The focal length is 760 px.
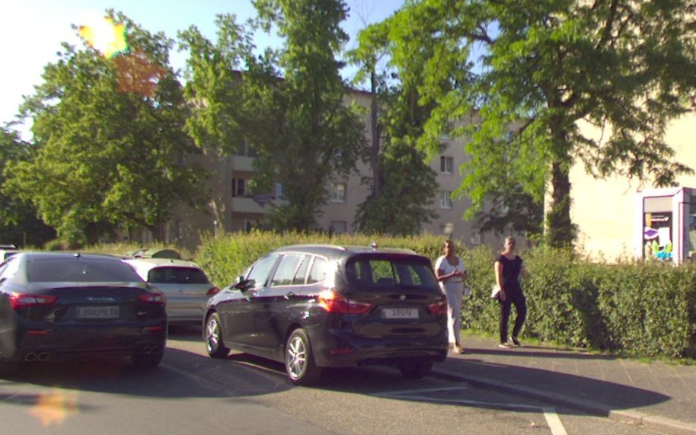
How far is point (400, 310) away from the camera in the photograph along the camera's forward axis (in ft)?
28.1

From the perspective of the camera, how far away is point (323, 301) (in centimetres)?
850

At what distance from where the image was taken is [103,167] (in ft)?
158

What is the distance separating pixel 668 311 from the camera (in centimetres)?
989

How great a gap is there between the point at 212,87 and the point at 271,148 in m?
5.34

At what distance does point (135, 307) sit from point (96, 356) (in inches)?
23.5

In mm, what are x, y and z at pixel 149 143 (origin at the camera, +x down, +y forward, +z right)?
(-4507, 49998, -12377)

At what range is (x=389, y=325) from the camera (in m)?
8.44

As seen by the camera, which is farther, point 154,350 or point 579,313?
point 579,313

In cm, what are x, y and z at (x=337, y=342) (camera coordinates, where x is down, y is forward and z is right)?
(129, 814, -10)

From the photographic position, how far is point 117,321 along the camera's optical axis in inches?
317

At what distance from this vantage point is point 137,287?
825cm

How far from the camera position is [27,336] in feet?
25.3

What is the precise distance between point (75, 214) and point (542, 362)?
177 ft

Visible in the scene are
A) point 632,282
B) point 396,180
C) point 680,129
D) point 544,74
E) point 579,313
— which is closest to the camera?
point 632,282

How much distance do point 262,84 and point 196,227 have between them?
49.1 feet

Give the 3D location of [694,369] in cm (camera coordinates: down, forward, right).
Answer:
(187, 911, 437)

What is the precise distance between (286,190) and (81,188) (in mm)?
13007

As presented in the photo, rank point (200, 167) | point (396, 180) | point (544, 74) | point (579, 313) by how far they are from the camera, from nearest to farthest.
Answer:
point (579, 313) → point (544, 74) → point (396, 180) → point (200, 167)

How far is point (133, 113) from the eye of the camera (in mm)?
51544

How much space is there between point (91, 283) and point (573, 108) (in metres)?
9.75

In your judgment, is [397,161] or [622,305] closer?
[622,305]

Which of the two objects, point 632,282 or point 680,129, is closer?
point 632,282
